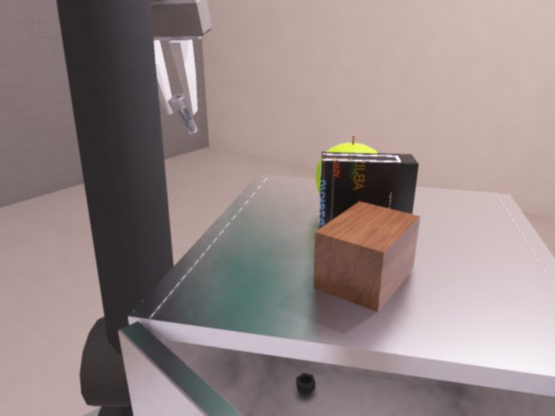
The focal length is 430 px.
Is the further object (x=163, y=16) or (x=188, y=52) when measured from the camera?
(x=188, y=52)

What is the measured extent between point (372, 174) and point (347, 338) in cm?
15.0

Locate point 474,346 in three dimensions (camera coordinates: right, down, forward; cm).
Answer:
(12.3, 8.6, 26.2)

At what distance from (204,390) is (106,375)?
1.083 feet

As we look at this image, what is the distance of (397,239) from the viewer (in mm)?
296

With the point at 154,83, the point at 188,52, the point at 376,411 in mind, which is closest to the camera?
the point at 154,83

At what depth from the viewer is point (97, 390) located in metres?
0.516

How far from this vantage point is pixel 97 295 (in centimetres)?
198.1

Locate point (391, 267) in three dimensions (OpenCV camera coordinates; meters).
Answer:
(0.080, 0.041, 0.299)

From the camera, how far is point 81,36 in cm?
40.4

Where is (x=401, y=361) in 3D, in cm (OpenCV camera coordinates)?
(7.6, 9.4, 25.9)

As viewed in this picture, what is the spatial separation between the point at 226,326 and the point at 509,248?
26.4 cm

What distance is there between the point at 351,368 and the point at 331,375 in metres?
0.032

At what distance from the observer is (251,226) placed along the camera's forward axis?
426 mm

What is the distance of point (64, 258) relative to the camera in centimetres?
229.4

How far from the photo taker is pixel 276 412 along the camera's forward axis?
0.600 meters

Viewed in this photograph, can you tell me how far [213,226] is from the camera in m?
0.425

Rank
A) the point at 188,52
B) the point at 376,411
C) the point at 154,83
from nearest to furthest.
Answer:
1. the point at 154,83
2. the point at 376,411
3. the point at 188,52

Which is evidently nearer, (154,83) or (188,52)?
(154,83)

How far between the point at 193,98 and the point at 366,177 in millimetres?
423

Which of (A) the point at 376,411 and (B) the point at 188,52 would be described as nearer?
(A) the point at 376,411

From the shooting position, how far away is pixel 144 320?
0.295m

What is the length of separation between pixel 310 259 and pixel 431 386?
40.3cm
